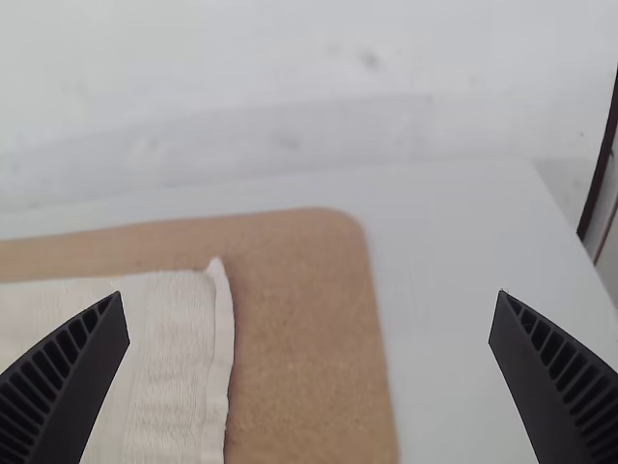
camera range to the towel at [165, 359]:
0.337 m
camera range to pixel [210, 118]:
0.737 m
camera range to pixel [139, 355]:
0.340 m
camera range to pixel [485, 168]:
0.472 m
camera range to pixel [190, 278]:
0.392 m
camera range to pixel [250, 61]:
0.678 m
